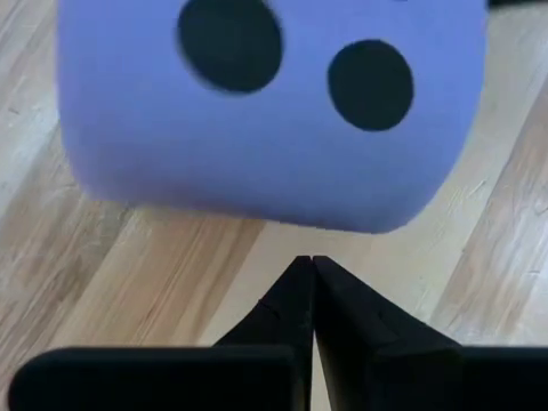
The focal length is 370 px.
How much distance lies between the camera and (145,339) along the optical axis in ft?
0.434

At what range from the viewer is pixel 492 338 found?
173mm

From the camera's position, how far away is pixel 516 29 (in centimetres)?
17.7

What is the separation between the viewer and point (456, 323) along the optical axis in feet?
0.550

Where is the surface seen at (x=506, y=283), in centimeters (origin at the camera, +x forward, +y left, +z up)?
(17.5, -11.3, -3.8)

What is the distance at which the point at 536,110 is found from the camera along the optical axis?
18.0 cm

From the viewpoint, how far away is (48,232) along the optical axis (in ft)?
0.408

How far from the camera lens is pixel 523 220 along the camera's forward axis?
17.8 cm

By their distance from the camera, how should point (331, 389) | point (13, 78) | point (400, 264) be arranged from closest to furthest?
1. point (331, 389)
2. point (13, 78)
3. point (400, 264)

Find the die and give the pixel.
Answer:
(270, 114)

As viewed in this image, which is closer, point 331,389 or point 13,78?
point 331,389

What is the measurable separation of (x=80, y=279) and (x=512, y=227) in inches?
7.46

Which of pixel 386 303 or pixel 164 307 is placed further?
pixel 164 307

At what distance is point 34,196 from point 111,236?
0.089ft

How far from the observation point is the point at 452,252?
16.7 cm

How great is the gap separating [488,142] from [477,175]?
0.017 m

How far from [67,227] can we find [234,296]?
0.063m

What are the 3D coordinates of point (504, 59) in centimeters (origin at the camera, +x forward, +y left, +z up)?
(17.5, -11.1, 7.0)
